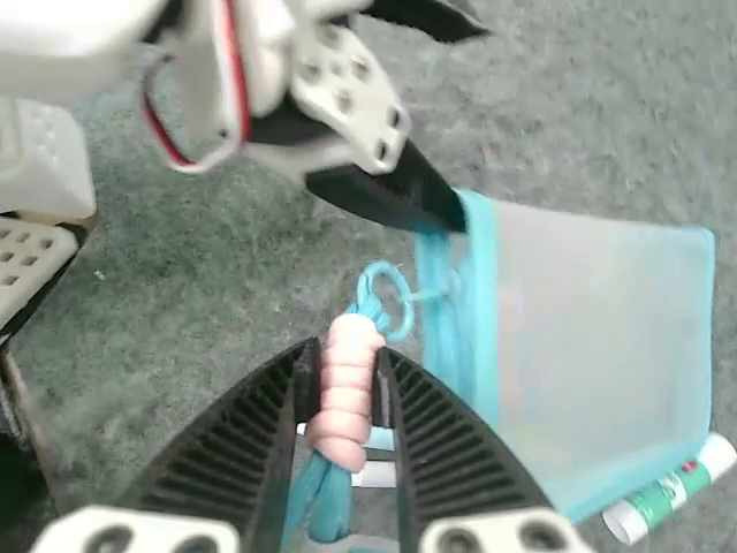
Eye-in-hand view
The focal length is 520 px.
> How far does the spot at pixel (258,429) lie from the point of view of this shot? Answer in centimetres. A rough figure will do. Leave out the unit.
10
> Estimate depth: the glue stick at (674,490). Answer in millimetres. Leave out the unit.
280
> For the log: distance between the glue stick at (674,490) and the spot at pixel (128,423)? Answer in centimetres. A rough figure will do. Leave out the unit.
28
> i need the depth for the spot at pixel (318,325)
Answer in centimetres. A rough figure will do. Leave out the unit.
26
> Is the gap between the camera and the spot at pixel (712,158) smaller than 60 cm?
Yes
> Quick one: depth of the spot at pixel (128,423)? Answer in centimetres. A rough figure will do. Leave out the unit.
24
